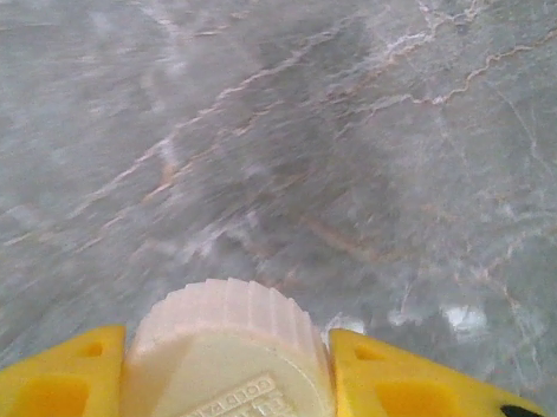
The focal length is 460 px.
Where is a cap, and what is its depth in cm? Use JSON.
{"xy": [226, 373], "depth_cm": 7.2}
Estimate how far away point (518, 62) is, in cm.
11.6
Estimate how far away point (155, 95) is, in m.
0.13
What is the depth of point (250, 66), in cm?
12.7
